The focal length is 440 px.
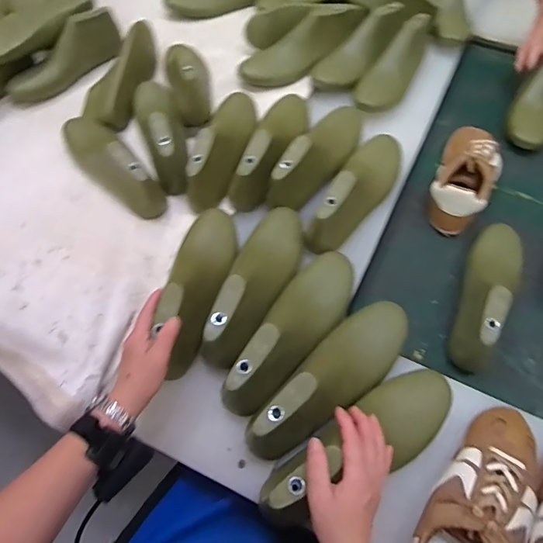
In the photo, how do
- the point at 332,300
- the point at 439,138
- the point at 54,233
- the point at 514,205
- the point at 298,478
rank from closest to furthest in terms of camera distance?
the point at 298,478
the point at 332,300
the point at 54,233
the point at 514,205
the point at 439,138

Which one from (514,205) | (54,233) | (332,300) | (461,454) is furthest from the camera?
(514,205)

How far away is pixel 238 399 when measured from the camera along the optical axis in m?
0.535

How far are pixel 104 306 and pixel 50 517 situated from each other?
277mm

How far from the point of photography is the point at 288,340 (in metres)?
0.553

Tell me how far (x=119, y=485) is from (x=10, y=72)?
2.599 feet

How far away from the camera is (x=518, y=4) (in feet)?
3.375

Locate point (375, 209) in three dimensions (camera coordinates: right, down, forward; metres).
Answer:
(0.171, -0.101, 0.719)

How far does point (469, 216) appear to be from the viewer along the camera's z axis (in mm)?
747

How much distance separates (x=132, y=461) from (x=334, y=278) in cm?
33.8

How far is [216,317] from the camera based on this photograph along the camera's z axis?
53.0 cm

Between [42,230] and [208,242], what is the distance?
280mm

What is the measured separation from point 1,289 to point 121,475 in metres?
0.343

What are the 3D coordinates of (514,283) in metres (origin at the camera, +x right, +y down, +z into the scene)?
(0.358, 0.018, 0.646)

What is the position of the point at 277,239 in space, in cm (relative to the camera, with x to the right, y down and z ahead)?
(0.9, -4.7, 64.5)

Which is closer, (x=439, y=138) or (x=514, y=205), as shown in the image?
(x=514, y=205)

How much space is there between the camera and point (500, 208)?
2.603ft

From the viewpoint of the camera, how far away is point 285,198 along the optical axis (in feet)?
2.352

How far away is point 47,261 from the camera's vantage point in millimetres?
673

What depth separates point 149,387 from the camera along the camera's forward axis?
1.607 ft

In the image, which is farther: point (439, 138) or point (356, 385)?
point (439, 138)

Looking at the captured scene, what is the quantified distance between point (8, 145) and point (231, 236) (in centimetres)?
47.3

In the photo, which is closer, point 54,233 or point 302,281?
point 302,281
